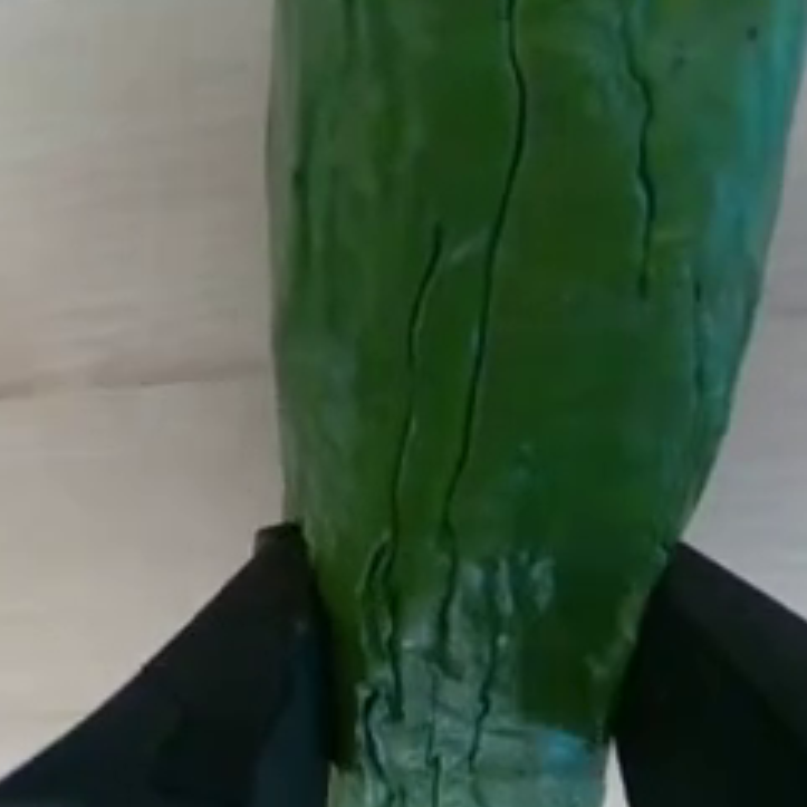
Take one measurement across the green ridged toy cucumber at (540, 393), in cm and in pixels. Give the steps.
True span ≈ 3.5 cm
Edges: (278, 389), (730, 397)
Span in the image = sqrt((730 - 278)^2 + (397 - 389)^2) = 452 px
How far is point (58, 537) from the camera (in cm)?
12.3
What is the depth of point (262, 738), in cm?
6.3
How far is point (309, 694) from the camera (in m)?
0.078
